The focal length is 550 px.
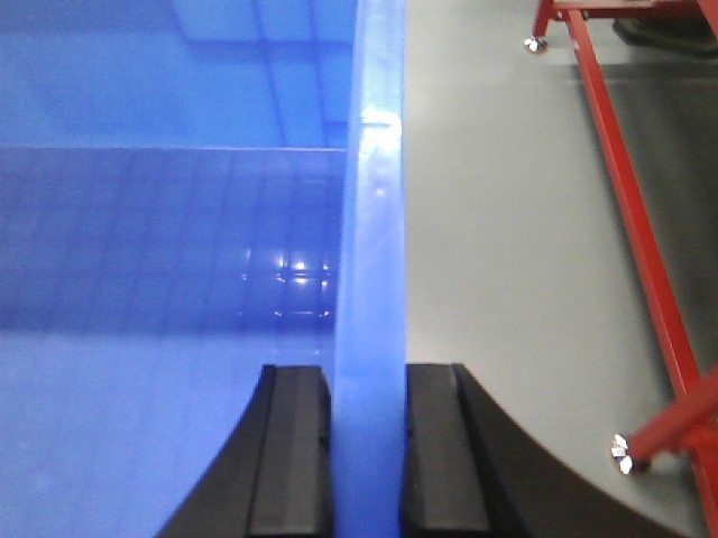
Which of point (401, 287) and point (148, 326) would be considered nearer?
point (401, 287)

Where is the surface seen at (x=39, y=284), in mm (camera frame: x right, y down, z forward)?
(-180, 19, 322)

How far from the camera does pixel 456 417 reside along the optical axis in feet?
0.321

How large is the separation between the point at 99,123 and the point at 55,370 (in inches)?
5.59

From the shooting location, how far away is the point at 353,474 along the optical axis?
0.098 metres

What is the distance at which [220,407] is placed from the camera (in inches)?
10.79

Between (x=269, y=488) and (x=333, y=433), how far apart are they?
0.076 ft

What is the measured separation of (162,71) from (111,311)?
137 millimetres

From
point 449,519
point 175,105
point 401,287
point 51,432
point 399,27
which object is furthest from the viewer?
point 175,105

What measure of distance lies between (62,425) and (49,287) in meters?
0.085

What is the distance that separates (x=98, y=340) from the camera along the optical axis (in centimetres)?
28.9

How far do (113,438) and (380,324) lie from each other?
0.674 ft

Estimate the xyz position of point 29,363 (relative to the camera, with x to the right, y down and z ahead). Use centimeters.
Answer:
(-17.0, 5.9, 29.4)

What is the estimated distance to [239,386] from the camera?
10.56 inches

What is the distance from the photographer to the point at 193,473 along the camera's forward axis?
11.87 inches

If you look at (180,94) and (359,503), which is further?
(180,94)

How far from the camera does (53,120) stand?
0.341 m

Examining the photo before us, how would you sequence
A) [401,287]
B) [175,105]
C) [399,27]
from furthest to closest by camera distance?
[175,105] > [399,27] > [401,287]

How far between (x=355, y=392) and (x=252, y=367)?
0.175 meters

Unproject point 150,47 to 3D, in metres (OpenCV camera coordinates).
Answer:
(-0.112, -0.112, 0.307)

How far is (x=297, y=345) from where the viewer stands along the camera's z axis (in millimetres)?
284

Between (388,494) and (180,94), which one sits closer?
(388,494)

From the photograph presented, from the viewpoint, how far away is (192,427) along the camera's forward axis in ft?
0.905
